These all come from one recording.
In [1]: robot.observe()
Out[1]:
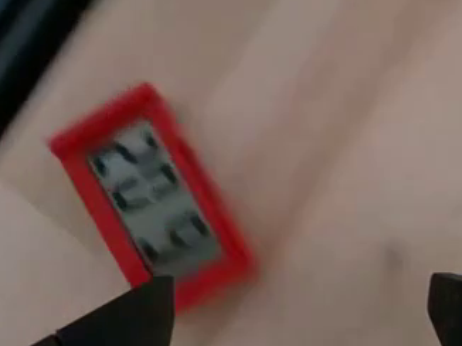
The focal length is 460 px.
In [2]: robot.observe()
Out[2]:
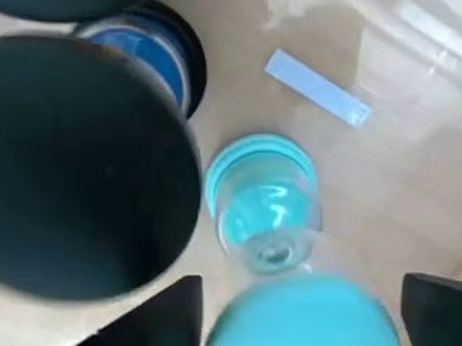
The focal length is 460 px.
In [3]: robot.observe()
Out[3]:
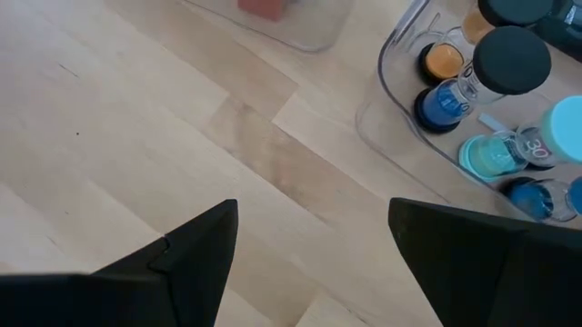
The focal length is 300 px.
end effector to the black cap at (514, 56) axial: 0.104 meters
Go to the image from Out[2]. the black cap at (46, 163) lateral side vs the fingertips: Left
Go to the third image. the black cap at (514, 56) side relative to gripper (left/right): Right
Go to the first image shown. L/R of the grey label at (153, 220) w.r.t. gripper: Left
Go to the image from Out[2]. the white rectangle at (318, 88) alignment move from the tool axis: Right: 0.009 meters, up: 0.041 meters
